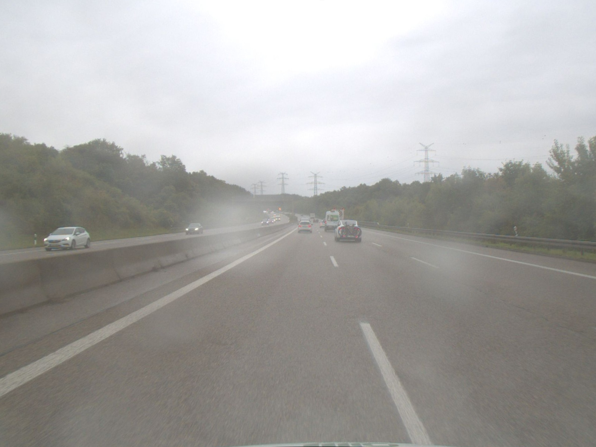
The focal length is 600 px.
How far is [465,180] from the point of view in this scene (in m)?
61.3

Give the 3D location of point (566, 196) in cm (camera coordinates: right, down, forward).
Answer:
(1684, -162, 3721)

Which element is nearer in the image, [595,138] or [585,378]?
[585,378]

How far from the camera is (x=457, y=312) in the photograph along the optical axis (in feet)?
34.1

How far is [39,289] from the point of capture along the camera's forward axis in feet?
36.3

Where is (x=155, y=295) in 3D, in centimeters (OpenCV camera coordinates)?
(-299, 145, 1275)

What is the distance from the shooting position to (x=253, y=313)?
10.2 meters

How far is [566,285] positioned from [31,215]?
53.7 metres

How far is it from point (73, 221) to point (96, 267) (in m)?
57.1

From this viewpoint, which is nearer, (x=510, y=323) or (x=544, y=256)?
(x=510, y=323)

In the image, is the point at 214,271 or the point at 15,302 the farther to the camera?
the point at 214,271

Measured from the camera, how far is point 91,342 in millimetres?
7776

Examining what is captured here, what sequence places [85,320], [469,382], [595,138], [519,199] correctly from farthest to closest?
[519,199]
[595,138]
[85,320]
[469,382]

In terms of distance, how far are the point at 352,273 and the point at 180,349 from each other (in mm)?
11099

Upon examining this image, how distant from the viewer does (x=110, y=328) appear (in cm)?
874

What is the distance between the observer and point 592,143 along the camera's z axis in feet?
124

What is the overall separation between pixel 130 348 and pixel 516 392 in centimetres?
448

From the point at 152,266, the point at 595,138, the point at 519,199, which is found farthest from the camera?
the point at 519,199

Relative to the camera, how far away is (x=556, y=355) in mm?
7012

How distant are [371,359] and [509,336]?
246 centimetres

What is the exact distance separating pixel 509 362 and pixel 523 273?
41.3ft

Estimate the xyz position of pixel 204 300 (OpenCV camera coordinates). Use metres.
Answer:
(-1.85, 1.45, 12.03)

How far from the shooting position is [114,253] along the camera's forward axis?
15.3 metres
